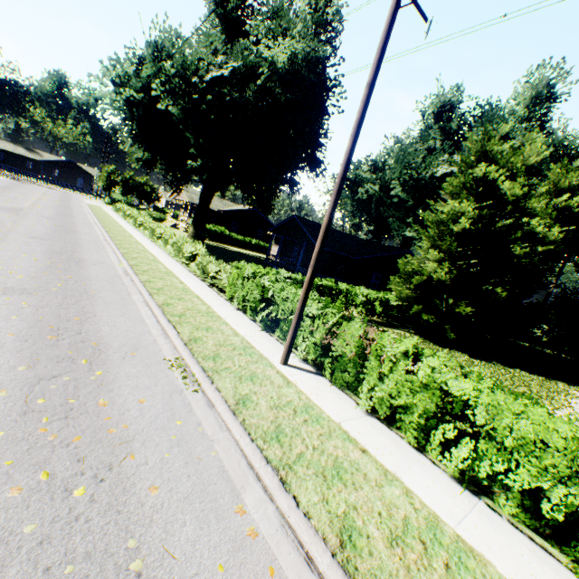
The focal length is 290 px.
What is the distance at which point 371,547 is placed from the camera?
3.36m

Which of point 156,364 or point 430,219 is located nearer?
point 156,364

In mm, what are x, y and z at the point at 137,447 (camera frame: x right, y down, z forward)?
(-2046, 2118, 3885)

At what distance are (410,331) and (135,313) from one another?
51.7ft

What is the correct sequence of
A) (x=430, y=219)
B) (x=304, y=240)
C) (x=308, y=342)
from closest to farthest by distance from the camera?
(x=308, y=342) → (x=430, y=219) → (x=304, y=240)

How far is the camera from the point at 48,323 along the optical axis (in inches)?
248

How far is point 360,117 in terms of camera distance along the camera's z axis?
21.6 ft

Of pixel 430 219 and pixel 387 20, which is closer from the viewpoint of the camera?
pixel 387 20

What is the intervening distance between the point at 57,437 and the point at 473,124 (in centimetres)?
4022

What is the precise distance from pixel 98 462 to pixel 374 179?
4164cm

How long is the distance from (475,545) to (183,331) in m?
6.96

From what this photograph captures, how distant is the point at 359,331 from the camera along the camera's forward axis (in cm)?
695

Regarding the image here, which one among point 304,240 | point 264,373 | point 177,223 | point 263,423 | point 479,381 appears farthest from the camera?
point 177,223

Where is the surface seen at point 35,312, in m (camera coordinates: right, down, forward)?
(-5.78, 0.53, 6.60)

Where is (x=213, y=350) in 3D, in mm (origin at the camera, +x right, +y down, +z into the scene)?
(-1869, 1511, 7164)

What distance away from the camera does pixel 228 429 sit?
4.75 m

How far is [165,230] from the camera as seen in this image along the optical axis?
2239cm

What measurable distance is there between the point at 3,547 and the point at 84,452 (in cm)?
111

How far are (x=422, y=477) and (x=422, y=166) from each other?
29824mm

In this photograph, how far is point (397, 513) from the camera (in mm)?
3951

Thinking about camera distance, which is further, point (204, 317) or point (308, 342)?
point (204, 317)

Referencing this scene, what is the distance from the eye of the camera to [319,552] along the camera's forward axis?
3.13m

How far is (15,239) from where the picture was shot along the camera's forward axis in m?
12.1
